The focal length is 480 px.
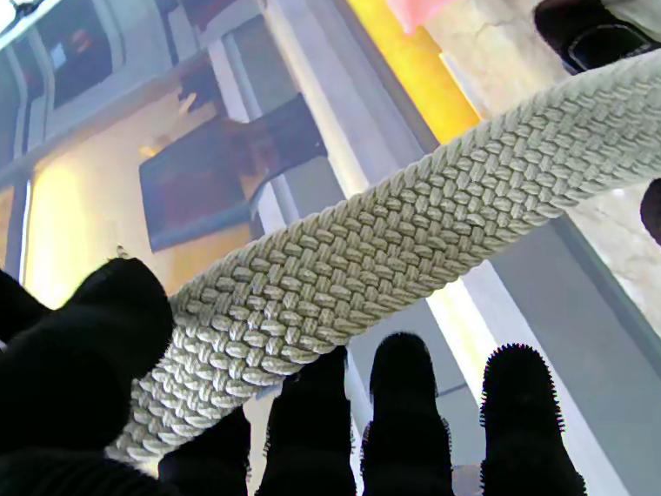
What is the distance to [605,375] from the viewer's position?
0.39 meters

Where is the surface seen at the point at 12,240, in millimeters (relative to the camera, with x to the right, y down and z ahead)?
(-482, -11, 696)

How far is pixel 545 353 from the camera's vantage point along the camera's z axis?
411 millimetres

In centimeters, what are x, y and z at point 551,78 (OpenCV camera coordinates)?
(15.6, -11.9, 35.4)

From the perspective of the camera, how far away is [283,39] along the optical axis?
2.289 feet

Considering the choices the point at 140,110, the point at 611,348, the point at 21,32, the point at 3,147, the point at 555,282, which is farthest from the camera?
the point at 21,32

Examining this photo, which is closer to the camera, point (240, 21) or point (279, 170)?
point (279, 170)

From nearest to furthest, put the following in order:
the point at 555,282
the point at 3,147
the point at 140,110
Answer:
the point at 555,282
the point at 140,110
the point at 3,147

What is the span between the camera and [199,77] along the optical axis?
0.72 m

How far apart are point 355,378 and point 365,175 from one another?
230mm

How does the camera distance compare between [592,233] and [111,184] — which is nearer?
[592,233]

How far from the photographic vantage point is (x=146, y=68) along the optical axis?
78.1 centimetres

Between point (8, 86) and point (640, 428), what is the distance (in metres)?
1.13

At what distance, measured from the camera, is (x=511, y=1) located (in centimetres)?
34.9

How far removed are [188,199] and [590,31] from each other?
48.5 cm

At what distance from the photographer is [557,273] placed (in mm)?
444

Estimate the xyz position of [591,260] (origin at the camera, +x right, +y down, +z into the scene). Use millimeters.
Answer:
(236, 12, 442)

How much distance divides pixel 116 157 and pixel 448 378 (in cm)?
56.7

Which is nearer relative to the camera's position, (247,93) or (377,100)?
(377,100)

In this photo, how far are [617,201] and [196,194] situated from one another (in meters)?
0.46

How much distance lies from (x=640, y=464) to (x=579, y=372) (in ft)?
0.25

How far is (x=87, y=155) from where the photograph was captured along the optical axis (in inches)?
28.79

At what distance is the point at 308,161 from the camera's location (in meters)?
0.58
